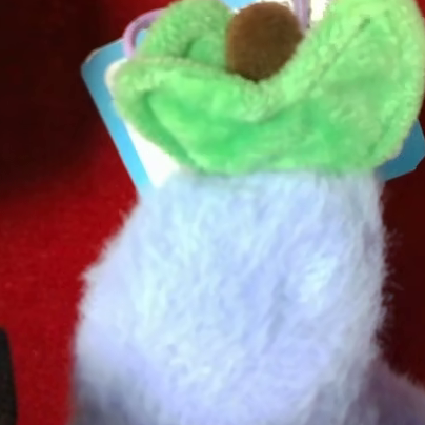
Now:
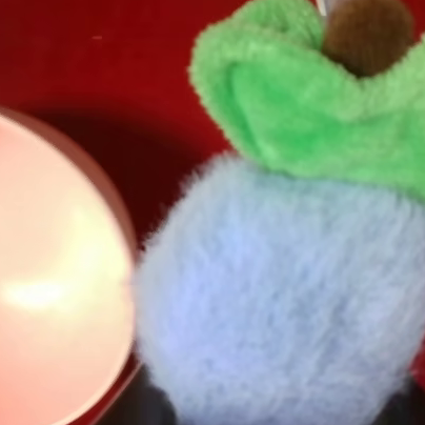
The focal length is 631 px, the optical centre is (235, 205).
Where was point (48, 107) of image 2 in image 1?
out of view
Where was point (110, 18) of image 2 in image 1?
out of view
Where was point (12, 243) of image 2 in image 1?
out of view
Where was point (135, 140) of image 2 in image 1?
out of view
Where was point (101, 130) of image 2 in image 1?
out of view
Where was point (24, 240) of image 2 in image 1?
out of view
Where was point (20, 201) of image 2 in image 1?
out of view
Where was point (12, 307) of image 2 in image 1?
out of view
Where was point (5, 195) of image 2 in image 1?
out of view
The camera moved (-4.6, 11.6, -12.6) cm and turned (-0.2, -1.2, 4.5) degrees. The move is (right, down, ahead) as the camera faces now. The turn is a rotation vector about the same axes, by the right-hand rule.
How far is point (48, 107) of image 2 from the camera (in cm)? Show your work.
Match in image 1: out of view, so can't triangulate
Estimated depth ≈ 30.3 cm
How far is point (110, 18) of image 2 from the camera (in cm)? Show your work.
Match in image 1: out of view, so can't triangulate
Estimated depth ≈ 28.8 cm
